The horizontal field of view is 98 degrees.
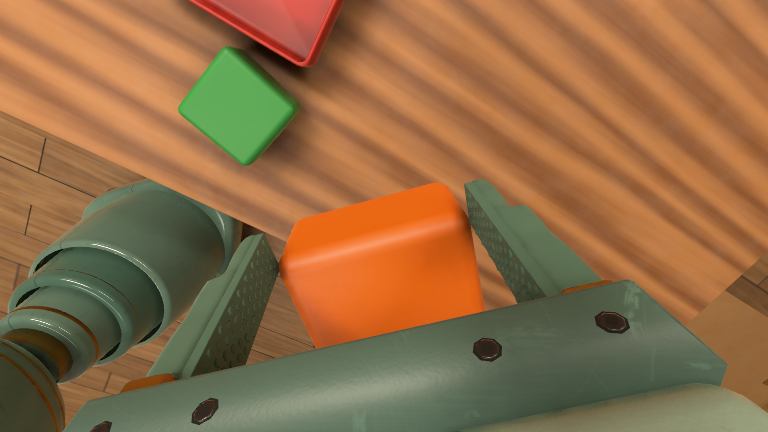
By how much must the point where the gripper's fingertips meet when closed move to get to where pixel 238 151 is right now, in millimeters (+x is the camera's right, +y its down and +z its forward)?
(-150, -75, 212)

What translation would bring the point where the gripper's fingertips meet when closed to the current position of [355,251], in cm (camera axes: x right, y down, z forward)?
(-0.5, 1.0, -0.6)

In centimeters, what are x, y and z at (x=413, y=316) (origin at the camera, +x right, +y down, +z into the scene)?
(1.4, 4.8, 16.2)

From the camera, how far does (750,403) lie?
41 millimetres

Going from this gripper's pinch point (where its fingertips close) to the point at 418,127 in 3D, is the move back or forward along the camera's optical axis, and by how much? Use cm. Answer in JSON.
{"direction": "forward", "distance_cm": 26.1}

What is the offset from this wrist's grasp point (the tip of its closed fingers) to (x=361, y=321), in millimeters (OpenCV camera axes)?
(-4, 46, 9)

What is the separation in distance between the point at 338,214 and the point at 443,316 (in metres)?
0.073

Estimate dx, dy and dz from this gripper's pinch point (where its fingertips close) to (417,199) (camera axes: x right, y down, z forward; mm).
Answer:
(24, -13, 14)

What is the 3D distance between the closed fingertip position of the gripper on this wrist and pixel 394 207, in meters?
0.020

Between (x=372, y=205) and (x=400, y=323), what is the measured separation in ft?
0.198

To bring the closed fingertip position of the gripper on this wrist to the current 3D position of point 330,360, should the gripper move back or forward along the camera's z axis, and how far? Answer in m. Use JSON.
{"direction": "back", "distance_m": 0.090}

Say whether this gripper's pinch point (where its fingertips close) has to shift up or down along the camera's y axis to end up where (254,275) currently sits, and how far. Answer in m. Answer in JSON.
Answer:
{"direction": "down", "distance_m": 0.018}

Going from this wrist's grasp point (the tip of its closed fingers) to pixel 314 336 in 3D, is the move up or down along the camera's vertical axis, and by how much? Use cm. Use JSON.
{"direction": "down", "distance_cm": 5.4}

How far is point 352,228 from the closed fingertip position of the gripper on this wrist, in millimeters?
9

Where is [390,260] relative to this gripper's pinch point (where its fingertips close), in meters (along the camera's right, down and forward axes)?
(0.010, 0.015, -0.005)

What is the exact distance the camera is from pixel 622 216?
1.558 feet

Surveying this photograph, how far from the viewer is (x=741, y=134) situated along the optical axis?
17.21 inches

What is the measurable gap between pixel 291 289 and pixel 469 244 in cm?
8.2

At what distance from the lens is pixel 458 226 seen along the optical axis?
14.4cm

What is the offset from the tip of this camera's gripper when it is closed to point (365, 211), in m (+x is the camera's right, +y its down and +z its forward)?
(-0.002, -0.007, 0.018)
